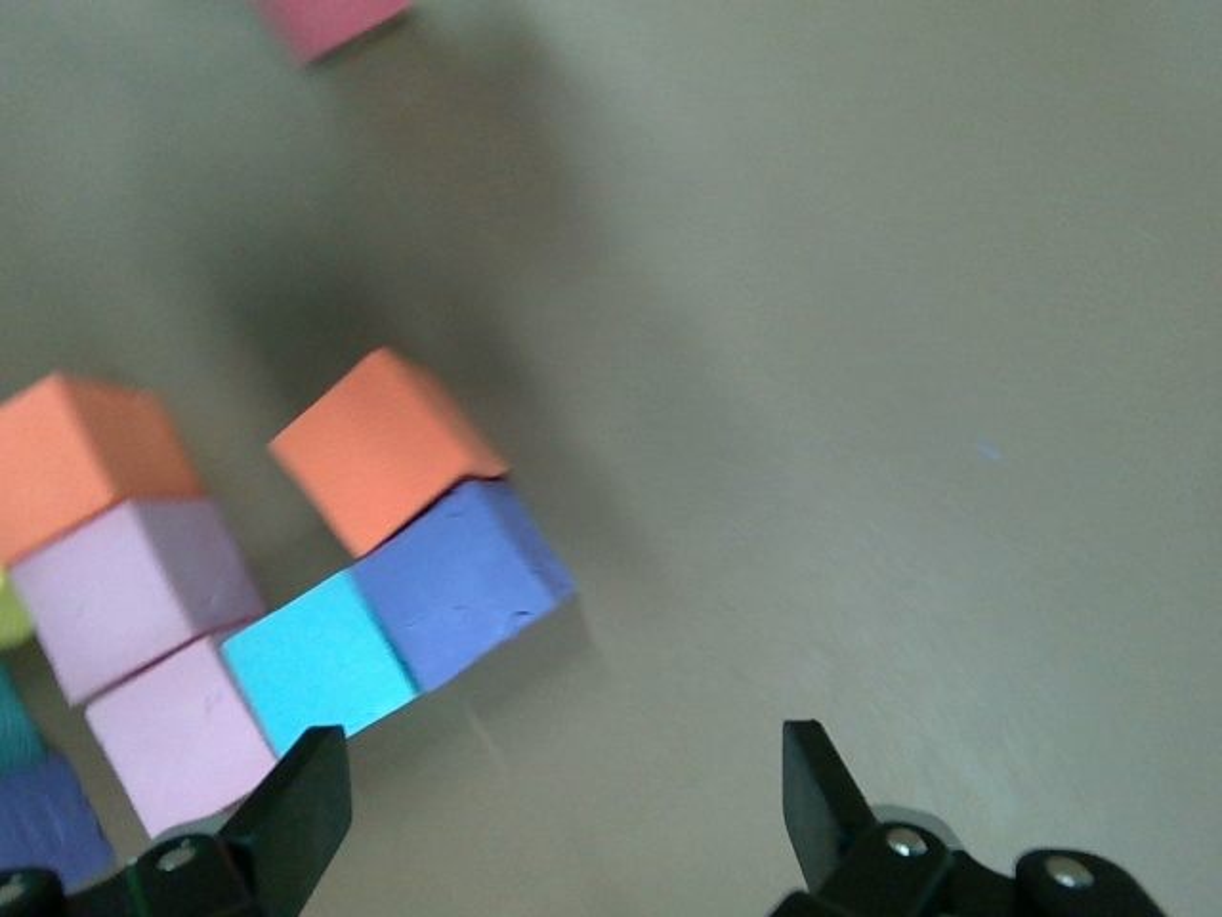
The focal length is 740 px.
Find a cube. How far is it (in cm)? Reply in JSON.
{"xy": [149, 577], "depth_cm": 29.6}
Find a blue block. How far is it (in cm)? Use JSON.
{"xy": [468, 574], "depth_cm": 28.9}
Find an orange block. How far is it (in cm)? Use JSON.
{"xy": [384, 444], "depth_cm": 29.4}
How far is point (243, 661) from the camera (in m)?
0.292
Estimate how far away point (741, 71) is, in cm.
35.0
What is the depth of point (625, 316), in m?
0.348
